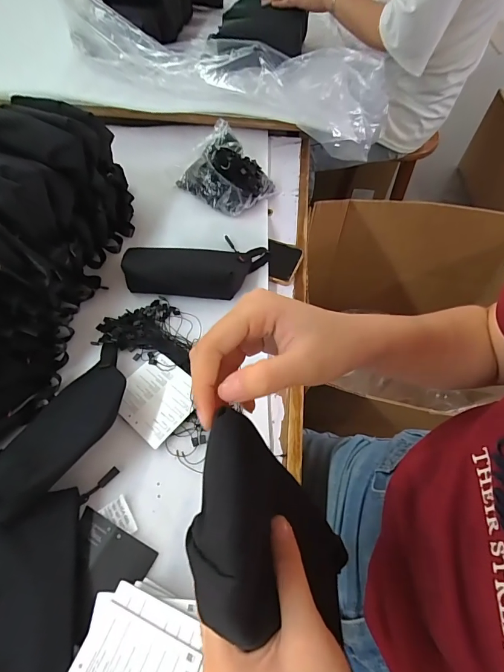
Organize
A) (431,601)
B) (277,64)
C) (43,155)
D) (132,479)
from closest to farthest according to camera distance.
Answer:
(431,601)
(132,479)
(43,155)
(277,64)

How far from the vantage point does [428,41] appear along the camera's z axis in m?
0.771

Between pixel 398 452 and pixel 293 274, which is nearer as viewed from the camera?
pixel 398 452

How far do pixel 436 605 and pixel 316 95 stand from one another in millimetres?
792

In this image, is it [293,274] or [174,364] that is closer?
[174,364]

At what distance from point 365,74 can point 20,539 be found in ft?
3.008

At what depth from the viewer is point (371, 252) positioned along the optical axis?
41.20 inches

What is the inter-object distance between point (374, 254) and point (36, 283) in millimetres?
905

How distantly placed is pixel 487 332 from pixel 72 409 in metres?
0.434

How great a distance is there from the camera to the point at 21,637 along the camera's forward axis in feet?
1.019

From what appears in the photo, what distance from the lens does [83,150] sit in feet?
1.603

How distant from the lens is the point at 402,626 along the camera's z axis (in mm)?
279

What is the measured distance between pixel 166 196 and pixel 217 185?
0.106m

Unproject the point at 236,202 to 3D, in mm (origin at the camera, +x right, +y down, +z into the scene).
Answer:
(-26, -224, 600)

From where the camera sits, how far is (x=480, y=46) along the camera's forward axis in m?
0.862

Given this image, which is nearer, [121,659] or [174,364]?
[121,659]

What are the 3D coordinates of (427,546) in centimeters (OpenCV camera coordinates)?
(14.1, 17.0, 28.8)

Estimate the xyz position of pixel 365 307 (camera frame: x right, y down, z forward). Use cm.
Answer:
(38.7, -9.7, 121.4)

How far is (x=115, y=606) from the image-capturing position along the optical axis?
299 mm

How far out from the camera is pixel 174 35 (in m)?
0.937

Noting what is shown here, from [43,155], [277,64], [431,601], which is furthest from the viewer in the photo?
[277,64]

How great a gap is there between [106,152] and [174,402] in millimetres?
406

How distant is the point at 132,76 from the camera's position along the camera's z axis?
76.8 centimetres
